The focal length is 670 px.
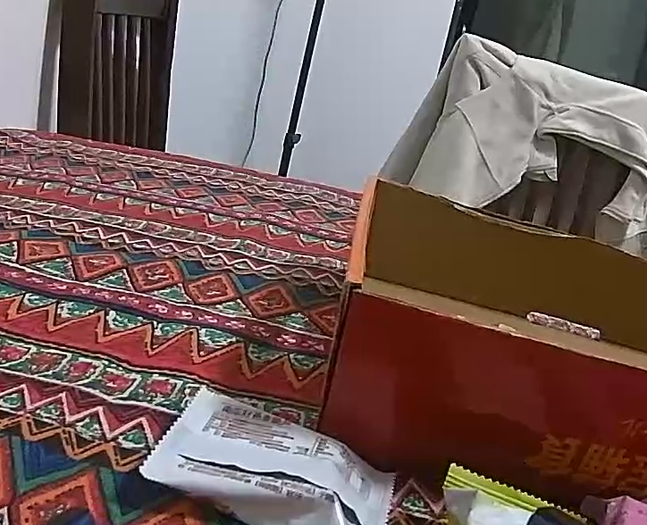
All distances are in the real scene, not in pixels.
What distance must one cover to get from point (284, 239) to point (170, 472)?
1.048 ft

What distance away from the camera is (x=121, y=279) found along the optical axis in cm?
38.0

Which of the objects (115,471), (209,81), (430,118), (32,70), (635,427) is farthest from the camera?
(209,81)

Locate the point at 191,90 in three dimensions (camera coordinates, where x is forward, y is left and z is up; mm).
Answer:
(1403, 282, 377)

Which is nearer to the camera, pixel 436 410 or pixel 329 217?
pixel 436 410

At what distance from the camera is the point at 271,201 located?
61.7 cm

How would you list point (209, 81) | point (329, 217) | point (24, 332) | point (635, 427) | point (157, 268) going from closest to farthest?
point (635, 427), point (24, 332), point (157, 268), point (329, 217), point (209, 81)

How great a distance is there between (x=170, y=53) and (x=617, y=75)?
1532 millimetres

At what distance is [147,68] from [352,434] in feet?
3.24

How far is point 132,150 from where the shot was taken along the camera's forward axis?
70.4 cm

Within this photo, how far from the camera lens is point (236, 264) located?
1.445ft

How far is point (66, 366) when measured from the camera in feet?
0.91

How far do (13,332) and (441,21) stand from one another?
1826mm

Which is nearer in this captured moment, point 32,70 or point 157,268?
point 157,268

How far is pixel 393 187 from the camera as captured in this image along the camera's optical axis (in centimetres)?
45.4

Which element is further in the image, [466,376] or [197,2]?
[197,2]

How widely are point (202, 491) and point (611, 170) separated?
47.33 inches

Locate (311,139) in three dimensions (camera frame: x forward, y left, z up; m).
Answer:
(1.906, 0.034, 0.355)

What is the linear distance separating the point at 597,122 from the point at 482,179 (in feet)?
0.85

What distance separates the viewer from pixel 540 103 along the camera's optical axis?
119.1 cm

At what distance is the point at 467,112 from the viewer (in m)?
1.20

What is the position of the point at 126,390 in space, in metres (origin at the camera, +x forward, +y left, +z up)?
(0.271, 0.084, -0.053)

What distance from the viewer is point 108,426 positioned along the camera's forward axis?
0.805ft
